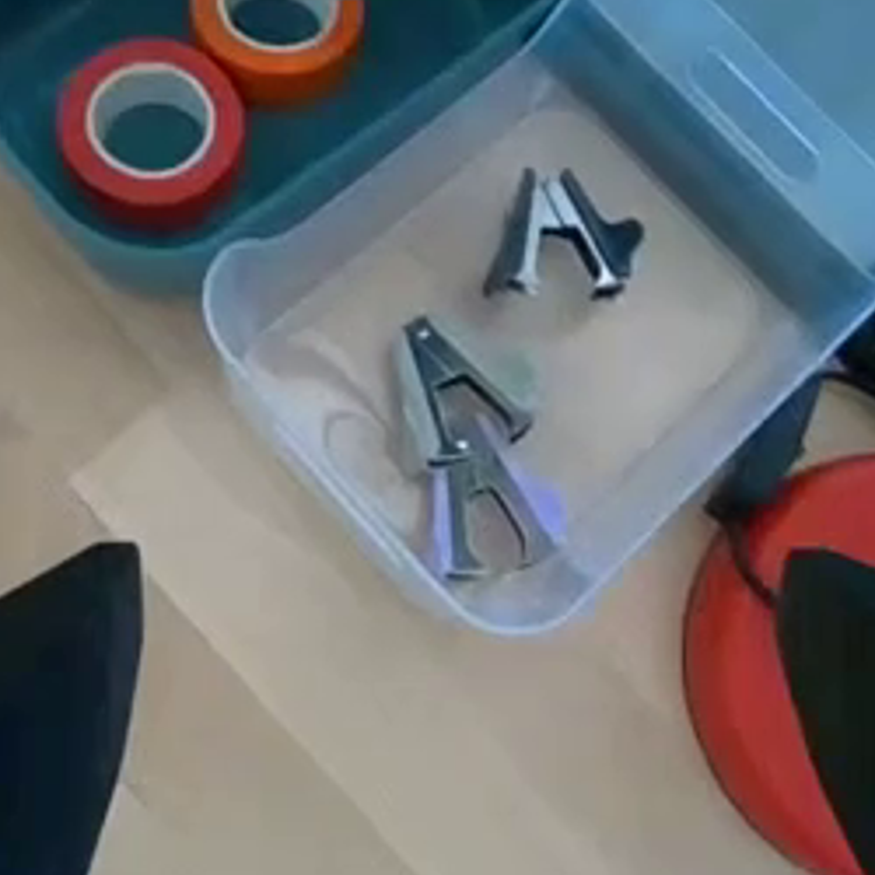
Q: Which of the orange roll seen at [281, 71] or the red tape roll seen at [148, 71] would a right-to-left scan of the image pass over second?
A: The red tape roll
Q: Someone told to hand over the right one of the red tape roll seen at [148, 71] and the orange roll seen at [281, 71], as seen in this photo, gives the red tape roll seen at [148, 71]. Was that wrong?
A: Yes
